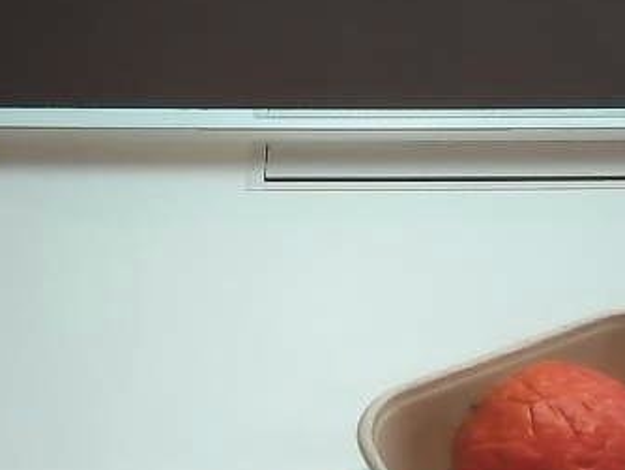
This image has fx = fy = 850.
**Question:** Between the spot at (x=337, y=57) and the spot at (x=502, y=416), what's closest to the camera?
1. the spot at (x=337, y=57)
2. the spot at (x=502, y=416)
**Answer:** 2. the spot at (x=502, y=416)

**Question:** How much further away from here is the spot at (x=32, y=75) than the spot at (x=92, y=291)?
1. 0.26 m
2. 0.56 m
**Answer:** 1. 0.26 m

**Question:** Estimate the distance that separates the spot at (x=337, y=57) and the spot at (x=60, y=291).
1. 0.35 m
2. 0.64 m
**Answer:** 1. 0.35 m

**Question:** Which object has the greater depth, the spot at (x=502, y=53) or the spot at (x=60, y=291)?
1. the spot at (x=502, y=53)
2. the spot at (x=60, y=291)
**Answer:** 1. the spot at (x=502, y=53)

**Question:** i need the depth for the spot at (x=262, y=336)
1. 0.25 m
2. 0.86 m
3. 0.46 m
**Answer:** 3. 0.46 m

